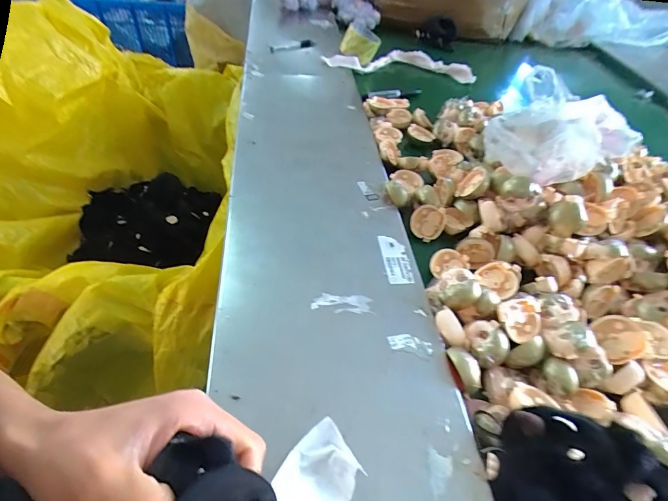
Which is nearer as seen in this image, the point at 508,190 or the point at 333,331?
the point at 333,331

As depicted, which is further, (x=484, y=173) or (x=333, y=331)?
(x=484, y=173)

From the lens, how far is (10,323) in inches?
22.20

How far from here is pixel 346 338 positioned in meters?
0.385

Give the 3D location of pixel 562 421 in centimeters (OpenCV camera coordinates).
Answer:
(18.9, 14.1, 30.1)

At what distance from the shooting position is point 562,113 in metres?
0.526

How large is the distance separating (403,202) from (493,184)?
0.410ft

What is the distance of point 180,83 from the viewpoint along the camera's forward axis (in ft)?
3.082

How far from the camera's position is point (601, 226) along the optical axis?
0.490 meters

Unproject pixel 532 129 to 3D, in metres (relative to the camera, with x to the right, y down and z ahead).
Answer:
(0.292, -0.179, 0.538)

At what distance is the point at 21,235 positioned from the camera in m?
0.673

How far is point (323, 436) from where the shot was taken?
12.38 inches

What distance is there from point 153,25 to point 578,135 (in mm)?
1660

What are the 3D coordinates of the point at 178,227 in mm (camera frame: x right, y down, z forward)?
(-356, -53, 836)

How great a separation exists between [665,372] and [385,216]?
35.8 centimetres

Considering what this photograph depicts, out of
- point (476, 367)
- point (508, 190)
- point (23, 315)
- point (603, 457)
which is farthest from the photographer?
point (23, 315)

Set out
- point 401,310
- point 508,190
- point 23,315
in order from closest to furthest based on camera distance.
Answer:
1. point 401,310
2. point 508,190
3. point 23,315

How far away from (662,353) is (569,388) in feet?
0.397

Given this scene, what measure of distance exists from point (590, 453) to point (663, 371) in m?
0.174

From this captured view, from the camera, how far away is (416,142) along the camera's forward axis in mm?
656

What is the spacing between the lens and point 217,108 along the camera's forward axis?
891 millimetres

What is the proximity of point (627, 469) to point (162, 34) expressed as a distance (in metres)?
1.848

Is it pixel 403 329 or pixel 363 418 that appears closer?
pixel 363 418
